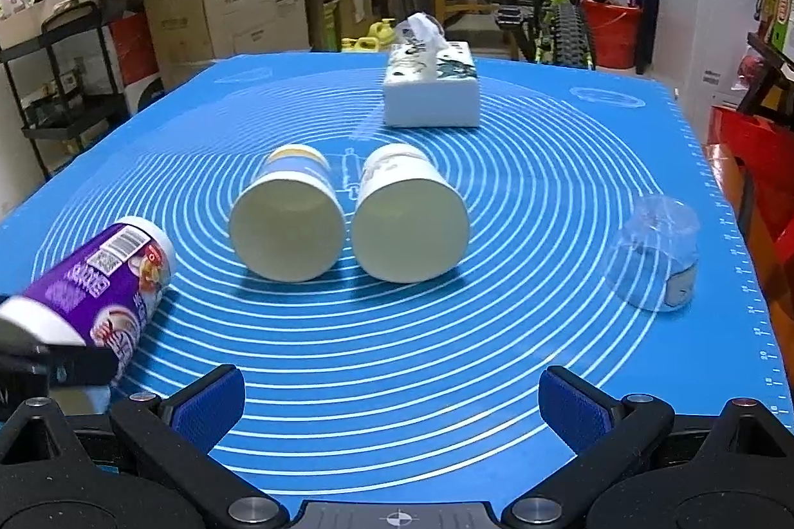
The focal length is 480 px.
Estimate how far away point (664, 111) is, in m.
0.483
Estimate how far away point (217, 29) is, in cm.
99.6
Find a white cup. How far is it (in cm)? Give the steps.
Position in the image: (408, 230)
Edges: (357, 204), (470, 227)
Size in the image = sqrt((470 - 357)^2 + (227 - 204)^2) = 115 px
Real size: about 6.5 cm
Distance = focal length * real size / size in the image = 480 * 6.5 / 115 = 27.1 cm
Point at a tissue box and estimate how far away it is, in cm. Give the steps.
Position in the image: (426, 91)
Edges: (383, 84), (478, 84)
Size in the image = 478 - 383 = 95 px
Real size: about 8.7 cm
Distance = focal length * real size / size in the image = 480 * 8.7 / 95 = 44.0 cm
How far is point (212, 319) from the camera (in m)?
0.273
